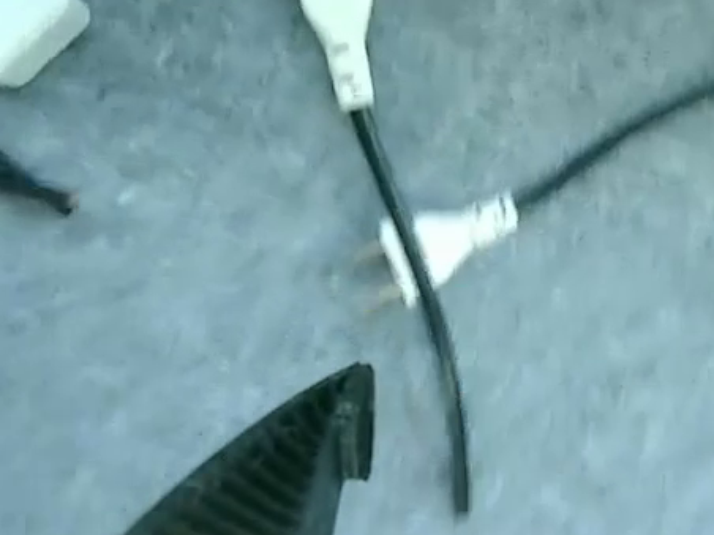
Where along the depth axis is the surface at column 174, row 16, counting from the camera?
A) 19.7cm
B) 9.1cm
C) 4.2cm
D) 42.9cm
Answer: A
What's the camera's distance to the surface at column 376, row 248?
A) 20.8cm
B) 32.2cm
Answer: A
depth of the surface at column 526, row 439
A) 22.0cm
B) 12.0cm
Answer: A
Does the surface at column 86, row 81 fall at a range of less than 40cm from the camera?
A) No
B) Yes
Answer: B
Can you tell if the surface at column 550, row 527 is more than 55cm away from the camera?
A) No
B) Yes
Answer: A
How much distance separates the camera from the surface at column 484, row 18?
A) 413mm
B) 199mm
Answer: B
